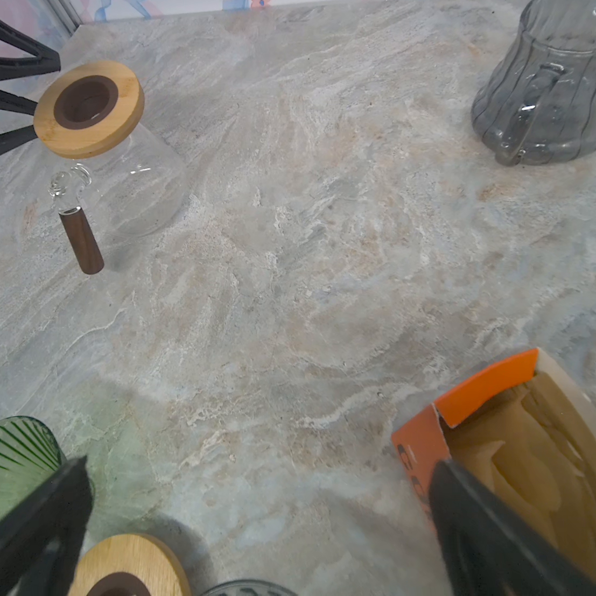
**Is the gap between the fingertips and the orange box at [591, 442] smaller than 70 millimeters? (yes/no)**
No.

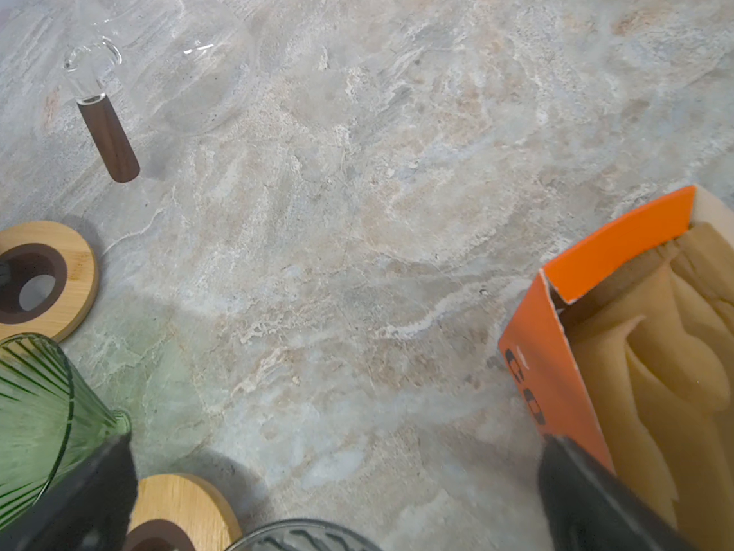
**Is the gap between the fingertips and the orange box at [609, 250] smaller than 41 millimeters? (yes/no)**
No.

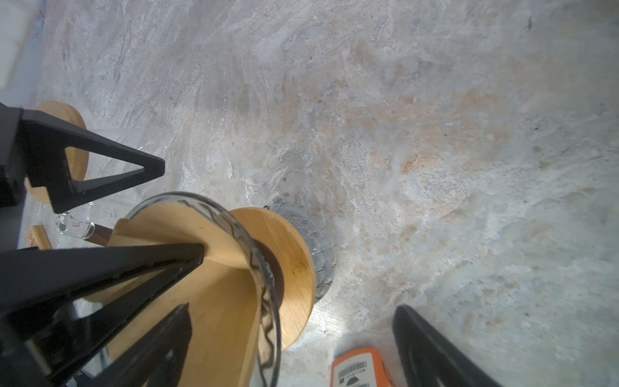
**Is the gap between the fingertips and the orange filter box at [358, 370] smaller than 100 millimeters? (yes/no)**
No.

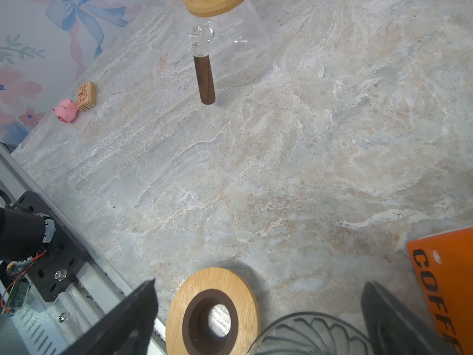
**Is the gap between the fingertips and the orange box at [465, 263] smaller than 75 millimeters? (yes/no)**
No.

